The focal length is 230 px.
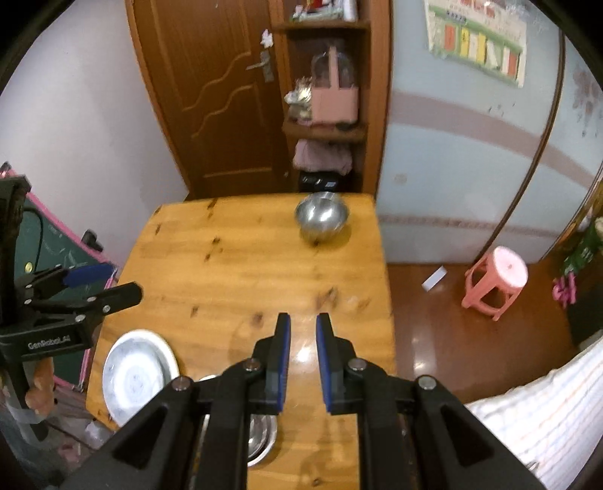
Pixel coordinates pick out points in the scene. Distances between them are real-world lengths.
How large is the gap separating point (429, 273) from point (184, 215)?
123.3 cm

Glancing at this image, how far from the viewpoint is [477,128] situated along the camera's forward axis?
0.529 metres

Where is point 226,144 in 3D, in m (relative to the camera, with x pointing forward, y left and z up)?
(1.346, 0.505, 0.773)

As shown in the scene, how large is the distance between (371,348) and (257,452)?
0.806ft

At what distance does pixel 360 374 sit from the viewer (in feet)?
0.240

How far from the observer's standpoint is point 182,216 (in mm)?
594

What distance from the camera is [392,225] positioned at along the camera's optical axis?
989 millimetres

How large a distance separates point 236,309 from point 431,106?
788 mm

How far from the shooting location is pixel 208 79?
3.123 ft

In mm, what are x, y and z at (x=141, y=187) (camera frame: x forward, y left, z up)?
(1122, 990, 445)

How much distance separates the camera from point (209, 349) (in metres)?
0.373

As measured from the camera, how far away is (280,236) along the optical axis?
20.25 inches

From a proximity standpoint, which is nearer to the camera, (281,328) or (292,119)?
(281,328)

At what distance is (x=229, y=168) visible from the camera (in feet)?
4.953

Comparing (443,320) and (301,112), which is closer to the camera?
(301,112)

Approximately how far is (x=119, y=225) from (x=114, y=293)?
48.70 inches

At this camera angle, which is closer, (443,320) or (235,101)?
(443,320)

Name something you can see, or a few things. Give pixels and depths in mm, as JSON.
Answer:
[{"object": "white plate", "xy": [138, 371], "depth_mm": 330}]
